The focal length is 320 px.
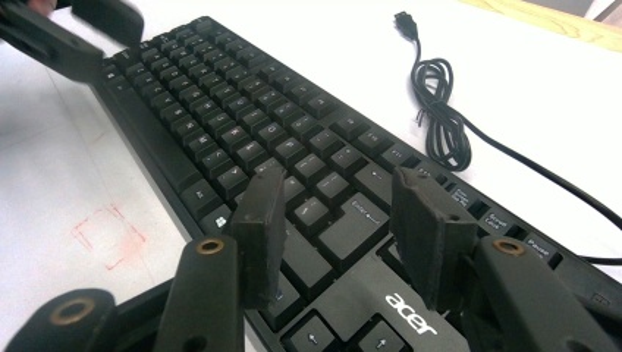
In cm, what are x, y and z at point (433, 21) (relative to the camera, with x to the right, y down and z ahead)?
(12.7, -16.0, 32.8)

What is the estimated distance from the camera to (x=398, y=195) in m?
0.09

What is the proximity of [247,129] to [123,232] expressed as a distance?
96 mm

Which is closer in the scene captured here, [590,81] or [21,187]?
[21,187]

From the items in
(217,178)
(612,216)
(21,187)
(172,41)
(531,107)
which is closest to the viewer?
(612,216)

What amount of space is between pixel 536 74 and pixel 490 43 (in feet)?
0.18

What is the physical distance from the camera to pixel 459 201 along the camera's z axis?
0.520ft

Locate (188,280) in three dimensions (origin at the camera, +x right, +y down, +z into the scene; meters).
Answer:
(-0.024, 0.021, 0.062)

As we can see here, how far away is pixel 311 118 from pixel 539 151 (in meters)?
0.15

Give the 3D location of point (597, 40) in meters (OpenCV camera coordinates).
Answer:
(0.272, -0.128, 0.300)

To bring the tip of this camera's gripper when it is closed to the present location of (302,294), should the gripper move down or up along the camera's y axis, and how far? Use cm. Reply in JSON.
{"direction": "down", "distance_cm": 4.6}

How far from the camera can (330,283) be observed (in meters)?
0.14

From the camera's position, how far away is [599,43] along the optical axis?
11.66 inches

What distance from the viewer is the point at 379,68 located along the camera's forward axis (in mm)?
278

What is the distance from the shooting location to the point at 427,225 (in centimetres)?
7.6

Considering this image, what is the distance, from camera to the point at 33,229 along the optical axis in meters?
0.19

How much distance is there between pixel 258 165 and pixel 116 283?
0.10 meters

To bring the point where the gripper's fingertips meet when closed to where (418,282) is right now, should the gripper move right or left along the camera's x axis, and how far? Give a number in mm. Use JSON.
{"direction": "right", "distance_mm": 19}

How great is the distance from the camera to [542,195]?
0.614 feet

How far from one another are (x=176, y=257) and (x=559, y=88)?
0.30 metres

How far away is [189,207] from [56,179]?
0.384 ft

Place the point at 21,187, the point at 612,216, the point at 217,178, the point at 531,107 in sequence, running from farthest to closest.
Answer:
the point at 531,107 > the point at 21,187 > the point at 217,178 > the point at 612,216

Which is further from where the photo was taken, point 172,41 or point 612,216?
point 172,41

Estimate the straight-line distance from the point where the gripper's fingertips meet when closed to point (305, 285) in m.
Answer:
0.05

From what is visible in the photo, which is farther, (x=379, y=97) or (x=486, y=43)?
(x=486, y=43)

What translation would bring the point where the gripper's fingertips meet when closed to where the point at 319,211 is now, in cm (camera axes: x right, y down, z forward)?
(-0.4, 1.2, 4.9)

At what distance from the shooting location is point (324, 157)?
18.6 centimetres
